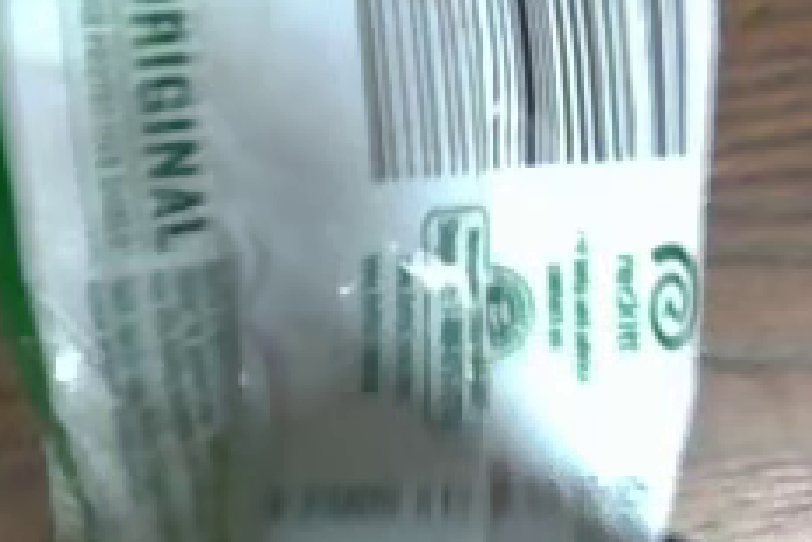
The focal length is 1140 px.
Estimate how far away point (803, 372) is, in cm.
11.1
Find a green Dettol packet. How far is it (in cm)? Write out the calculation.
Position in the image: (334, 127)
Opposite edges: (27, 373), (696, 382)
Size in the image = sqrt((696 - 27)^2 + (382 - 373)^2) = 669 px
Physical size ≈ 4.6 cm
Depth = focal length * physical size / size in the image = 1140 * 4.6 / 669 = 7.8 cm
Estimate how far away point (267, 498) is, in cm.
7.5
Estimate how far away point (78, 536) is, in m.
0.078
